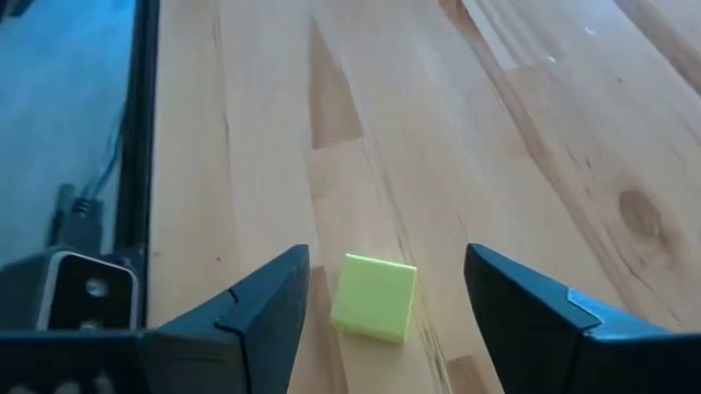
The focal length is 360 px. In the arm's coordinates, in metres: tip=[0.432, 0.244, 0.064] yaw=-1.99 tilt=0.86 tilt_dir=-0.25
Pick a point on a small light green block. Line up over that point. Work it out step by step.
Small light green block: pixel (370, 311)
Spot straight below the gripper: (400, 285)
Gap right in the image ≈ -0.012 m
Gap up in the image ≈ -0.010 m
Image right, in the arm's axes = (cos(yaw), sin(yaw)) = (cos(-1.99), sin(-1.99)) = (-0.407, -0.913)
Image up, in the arm's axes = (-sin(yaw), cos(yaw)) = (0.913, -0.407)
Move = gap right × image right + gap up × image up = -0.012 × (-0.407, -0.913) + (-0.010) × (0.913, -0.407) = (-0.004, 0.015) m
Goal = tip + move = (0.432, 0.244) + (-0.004, 0.015) = (0.428, 0.259) m
Distance to move = √((-0.004)² + 0.015²) = 0.016 m
Lined up before the move (within 0.02 m)? 0.016 < 0.02, so yes
